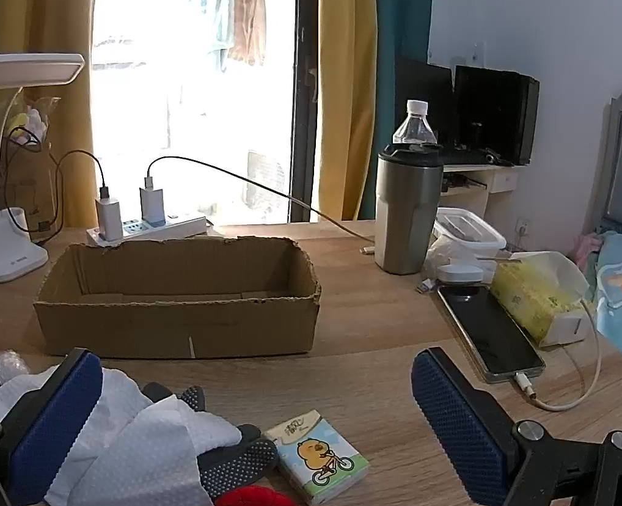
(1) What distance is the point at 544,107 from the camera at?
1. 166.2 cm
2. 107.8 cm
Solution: 1
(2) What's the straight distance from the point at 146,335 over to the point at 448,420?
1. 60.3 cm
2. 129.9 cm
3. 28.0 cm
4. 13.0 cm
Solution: 3
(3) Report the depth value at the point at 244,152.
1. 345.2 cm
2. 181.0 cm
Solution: 2
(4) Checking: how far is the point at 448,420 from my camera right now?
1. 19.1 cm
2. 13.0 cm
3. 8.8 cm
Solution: 3
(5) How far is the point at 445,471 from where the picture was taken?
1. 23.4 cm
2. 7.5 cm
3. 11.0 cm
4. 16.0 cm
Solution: 1
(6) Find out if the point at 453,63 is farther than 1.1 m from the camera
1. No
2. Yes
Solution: 2
